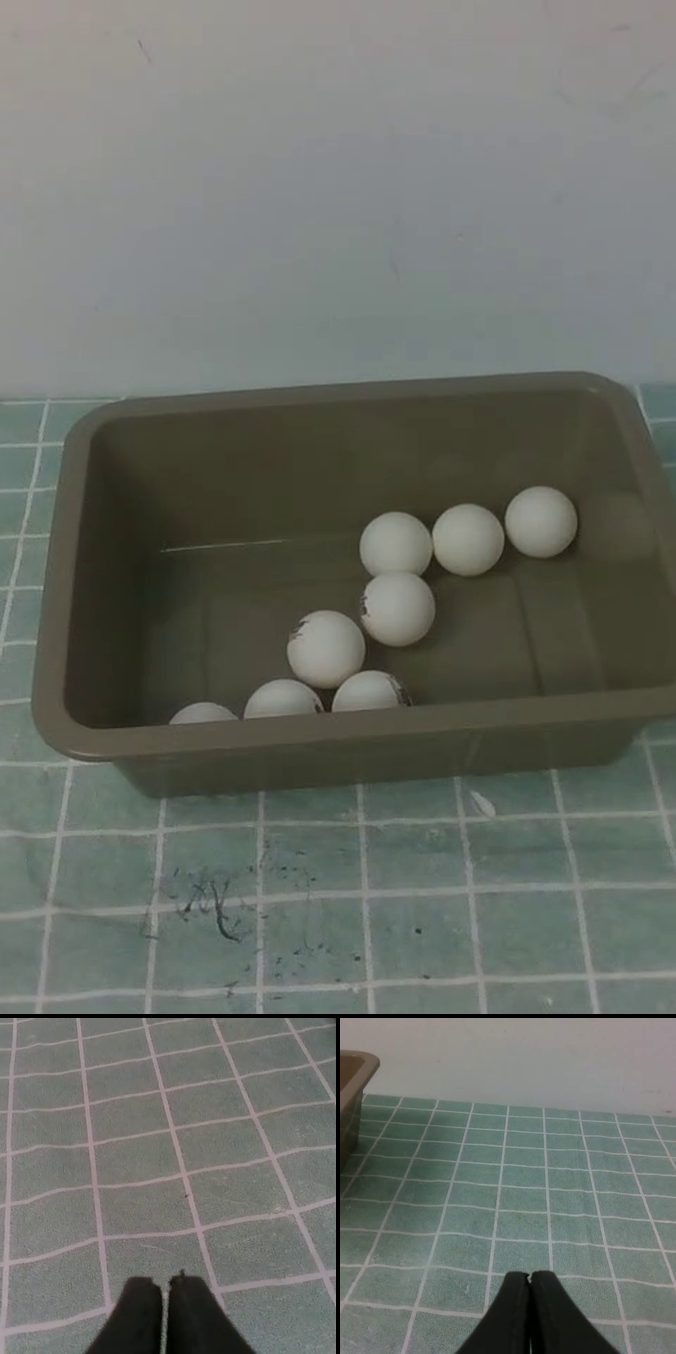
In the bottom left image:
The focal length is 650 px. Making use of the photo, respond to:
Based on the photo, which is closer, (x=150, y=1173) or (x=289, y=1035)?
(x=150, y=1173)

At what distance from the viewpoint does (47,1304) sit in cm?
28.3

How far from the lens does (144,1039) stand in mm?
438

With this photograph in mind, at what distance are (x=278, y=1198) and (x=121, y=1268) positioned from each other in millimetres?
85

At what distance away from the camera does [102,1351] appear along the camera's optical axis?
8.9 cm

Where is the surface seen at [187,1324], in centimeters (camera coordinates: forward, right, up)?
(9.7, 0.3, -2.0)

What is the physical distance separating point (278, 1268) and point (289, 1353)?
0.042m

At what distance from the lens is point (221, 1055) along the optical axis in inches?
16.38

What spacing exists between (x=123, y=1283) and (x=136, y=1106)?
130mm

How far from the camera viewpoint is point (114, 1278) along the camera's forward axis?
0.291 m

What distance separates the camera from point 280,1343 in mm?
263

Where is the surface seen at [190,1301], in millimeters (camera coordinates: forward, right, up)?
(104, 4, -18)

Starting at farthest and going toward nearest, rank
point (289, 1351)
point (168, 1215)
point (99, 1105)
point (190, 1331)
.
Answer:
point (99, 1105)
point (168, 1215)
point (289, 1351)
point (190, 1331)

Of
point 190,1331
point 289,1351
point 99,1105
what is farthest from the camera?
point 99,1105

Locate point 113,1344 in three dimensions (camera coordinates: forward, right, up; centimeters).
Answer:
(9.0, -0.8, -2.2)

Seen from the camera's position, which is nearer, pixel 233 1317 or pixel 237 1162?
pixel 233 1317

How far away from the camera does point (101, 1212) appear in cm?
32.2

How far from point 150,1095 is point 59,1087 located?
60 millimetres

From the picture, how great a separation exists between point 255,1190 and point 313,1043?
0.459 ft

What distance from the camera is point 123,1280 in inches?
11.44

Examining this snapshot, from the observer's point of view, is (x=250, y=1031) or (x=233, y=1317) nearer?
(x=233, y=1317)

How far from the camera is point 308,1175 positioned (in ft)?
1.082
